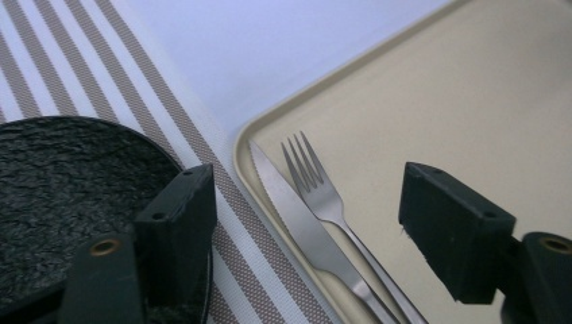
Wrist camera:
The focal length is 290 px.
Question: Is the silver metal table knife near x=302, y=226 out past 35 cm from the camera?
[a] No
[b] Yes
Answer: [a]

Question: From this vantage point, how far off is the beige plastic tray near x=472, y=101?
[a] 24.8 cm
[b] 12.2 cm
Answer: [a]

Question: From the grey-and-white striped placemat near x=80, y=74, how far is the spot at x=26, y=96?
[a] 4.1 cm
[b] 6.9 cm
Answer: [a]

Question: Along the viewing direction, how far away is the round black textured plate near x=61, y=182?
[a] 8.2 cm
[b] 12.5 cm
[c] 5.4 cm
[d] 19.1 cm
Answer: [d]

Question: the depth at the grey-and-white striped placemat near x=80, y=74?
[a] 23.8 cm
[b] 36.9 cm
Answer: [a]

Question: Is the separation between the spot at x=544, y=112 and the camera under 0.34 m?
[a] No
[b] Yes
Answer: [b]

